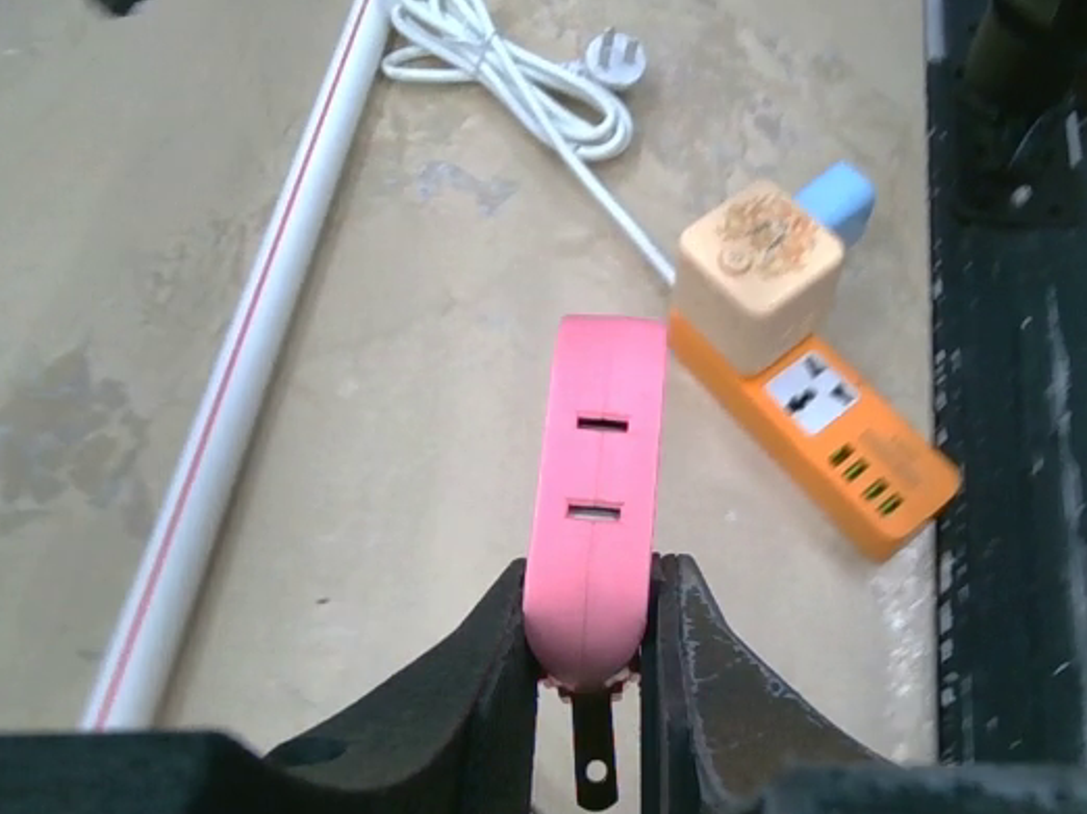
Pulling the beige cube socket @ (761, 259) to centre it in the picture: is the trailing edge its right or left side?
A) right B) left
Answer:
A
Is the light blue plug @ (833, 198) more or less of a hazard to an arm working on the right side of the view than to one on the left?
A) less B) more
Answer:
B
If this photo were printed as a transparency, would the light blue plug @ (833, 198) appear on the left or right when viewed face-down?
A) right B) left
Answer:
B
